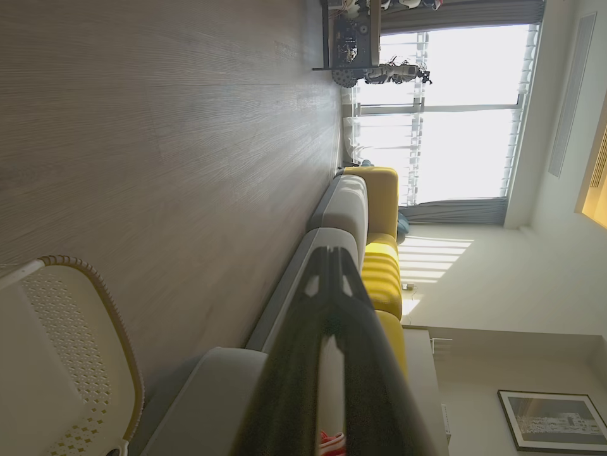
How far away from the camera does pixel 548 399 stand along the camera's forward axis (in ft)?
6.663

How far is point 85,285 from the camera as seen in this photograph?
370mm

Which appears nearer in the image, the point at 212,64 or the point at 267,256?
the point at 212,64

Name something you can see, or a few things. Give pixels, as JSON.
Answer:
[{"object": "bright window", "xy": [460, 114]}]

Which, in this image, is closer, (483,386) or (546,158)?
(483,386)

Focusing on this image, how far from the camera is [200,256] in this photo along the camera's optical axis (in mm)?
876

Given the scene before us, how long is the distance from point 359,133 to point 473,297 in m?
2.275

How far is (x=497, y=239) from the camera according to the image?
3.554m

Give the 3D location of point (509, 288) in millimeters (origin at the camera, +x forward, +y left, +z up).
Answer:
(2721, -1954, -581)

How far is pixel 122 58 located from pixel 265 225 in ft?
2.709

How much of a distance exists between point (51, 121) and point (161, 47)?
0.322 meters

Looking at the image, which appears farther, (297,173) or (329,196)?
(329,196)

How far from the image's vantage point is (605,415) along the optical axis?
6.168 ft

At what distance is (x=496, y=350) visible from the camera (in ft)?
7.674

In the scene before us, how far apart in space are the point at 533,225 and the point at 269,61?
402.8 centimetres

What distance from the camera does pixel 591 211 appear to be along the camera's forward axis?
2.819 meters

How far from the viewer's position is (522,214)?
3748 mm

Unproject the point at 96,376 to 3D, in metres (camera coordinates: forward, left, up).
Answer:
(0.441, 0.277, -0.199)
